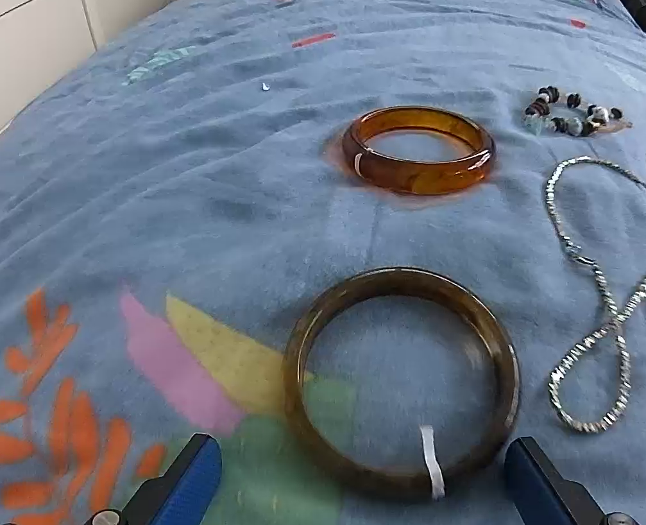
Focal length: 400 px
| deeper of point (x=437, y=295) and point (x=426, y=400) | point (x=437, y=295) |
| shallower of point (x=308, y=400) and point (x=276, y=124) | point (x=308, y=400) |
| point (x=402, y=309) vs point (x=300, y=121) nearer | point (x=402, y=309) |
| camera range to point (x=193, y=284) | 146 mm |
